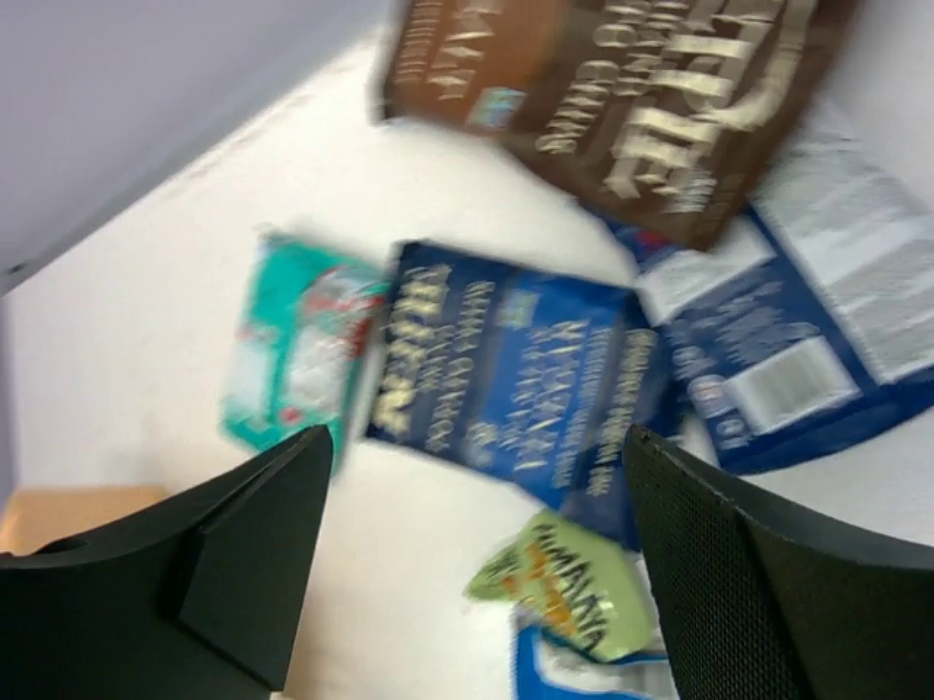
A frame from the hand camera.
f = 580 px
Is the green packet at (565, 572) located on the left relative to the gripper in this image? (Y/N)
N
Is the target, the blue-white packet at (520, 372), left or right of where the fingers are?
Going by the photo, right.
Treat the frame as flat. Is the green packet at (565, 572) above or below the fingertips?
In the frame, the green packet at (565, 572) is below the fingertips.
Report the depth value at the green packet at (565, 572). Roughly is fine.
About 32 cm from the camera.
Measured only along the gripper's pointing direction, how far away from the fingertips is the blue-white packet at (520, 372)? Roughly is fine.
I'd say 12 cm.
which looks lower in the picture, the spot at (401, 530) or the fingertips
The spot at (401, 530) is lower in the picture.
